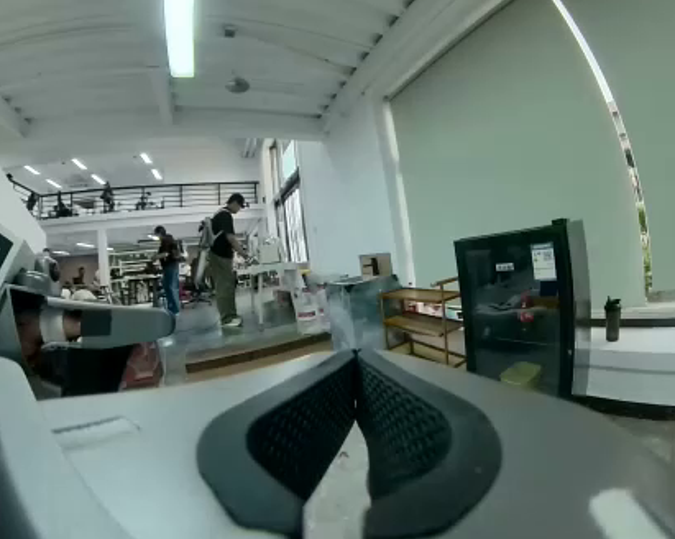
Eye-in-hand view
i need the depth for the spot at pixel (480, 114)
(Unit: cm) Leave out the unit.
150.1

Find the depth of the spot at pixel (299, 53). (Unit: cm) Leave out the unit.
189.1

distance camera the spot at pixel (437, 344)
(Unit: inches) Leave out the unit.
82.1

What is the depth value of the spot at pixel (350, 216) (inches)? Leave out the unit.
119.3

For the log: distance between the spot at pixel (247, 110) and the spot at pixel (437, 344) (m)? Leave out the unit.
3.508

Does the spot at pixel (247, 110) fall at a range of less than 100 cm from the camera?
No.

